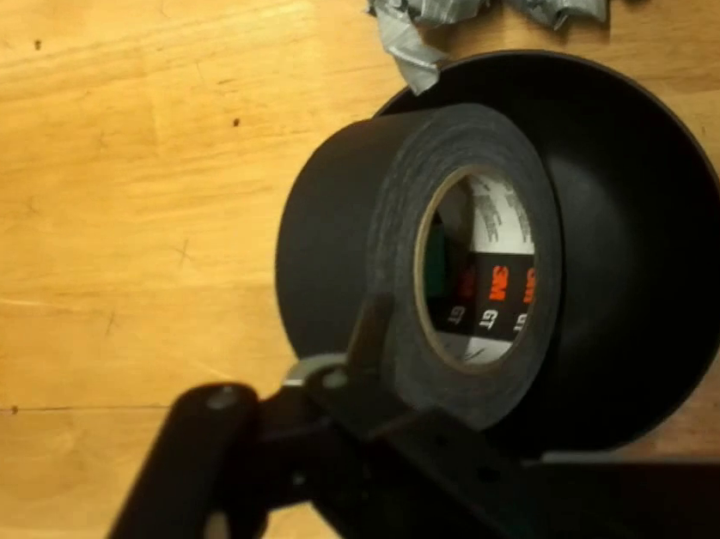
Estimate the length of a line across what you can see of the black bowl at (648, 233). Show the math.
Real span ≈ 16.6 cm
Edge pixels: (515, 51), (649, 428)
Span in the image = √((649 - 515)² + (428 - 51)²) = 400 px
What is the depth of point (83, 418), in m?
0.395
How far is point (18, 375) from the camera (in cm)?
40.4
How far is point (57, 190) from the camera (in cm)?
38.9
